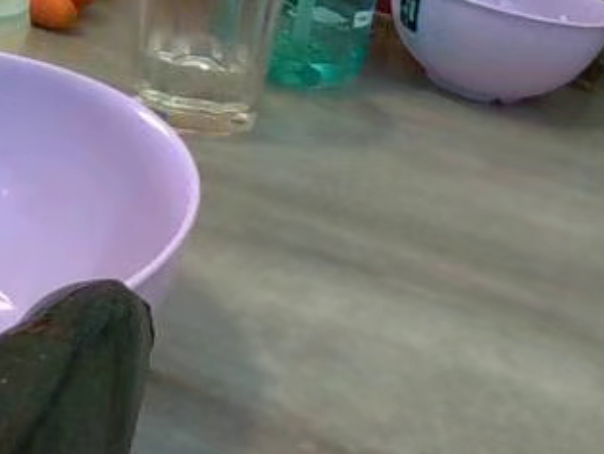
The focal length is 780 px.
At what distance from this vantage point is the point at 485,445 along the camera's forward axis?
0.691 feet

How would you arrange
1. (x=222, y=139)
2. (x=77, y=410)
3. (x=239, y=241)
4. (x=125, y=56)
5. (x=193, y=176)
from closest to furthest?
1. (x=77, y=410)
2. (x=193, y=176)
3. (x=239, y=241)
4. (x=222, y=139)
5. (x=125, y=56)

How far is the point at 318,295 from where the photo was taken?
0.26 meters

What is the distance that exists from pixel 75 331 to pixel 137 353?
0.02 m

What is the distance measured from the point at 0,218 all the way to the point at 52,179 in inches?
0.74

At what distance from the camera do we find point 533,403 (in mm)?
230

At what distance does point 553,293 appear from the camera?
0.29 metres

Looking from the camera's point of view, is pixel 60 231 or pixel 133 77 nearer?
pixel 60 231

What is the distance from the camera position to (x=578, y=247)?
32.7 centimetres

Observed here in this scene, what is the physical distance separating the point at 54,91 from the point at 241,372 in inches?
3.71

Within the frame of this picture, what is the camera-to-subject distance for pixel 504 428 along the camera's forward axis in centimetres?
21.9

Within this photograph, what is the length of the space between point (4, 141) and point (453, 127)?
254 mm

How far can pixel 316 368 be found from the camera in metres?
0.23

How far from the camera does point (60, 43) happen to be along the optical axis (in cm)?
40.9

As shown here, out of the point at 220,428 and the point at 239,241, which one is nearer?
the point at 220,428

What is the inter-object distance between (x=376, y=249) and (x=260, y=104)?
128 mm

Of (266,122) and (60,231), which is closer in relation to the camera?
(60,231)

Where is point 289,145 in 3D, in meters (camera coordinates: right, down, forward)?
(-0.005, -0.037, 0.358)

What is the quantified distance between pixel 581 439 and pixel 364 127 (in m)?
0.21

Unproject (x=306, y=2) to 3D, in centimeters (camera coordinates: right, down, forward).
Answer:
(0.3, -11.0, 39.2)

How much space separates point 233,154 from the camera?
340 mm

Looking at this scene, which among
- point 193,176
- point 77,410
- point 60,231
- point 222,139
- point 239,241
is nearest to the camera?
point 77,410

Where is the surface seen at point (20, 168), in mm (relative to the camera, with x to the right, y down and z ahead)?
(-80, -17, 226)
